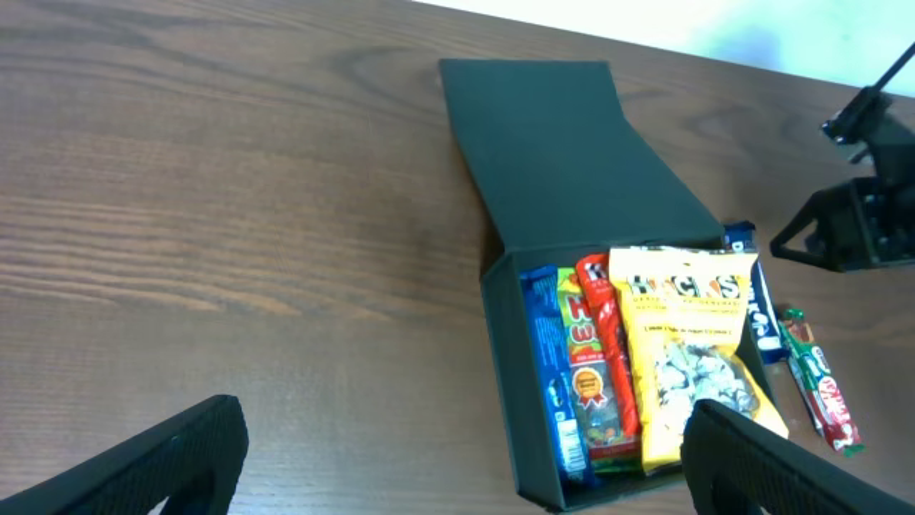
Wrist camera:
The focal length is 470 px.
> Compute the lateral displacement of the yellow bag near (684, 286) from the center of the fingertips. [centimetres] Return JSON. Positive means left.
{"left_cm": -18}
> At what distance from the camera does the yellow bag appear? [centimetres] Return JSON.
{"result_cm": 37}
